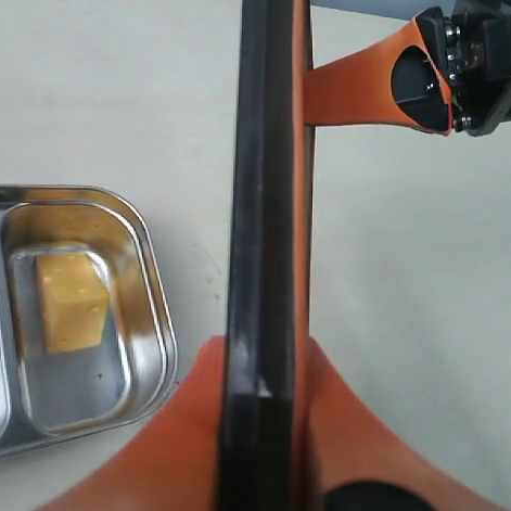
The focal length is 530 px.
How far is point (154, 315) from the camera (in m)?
0.339
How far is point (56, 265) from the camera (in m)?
0.357
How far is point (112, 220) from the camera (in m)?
0.361
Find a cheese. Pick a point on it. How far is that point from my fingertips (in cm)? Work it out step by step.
Where the fingertips would meet: at (263, 378), depth: about 12.0 cm
Cheese: at (74, 303), depth: about 32.3 cm
Ahead = object depth - fingertip depth = 32.3 - 12.0 = 20.3 cm
Right of the fingertips: about -11.1 cm
Down from the fingertips: about 0.8 cm
Total distance = sqrt(ahead^2 + right^2 + down^2) = sqrt(20.3^2 + (-11.1)^2 + 0.8^2) = 23.2 cm
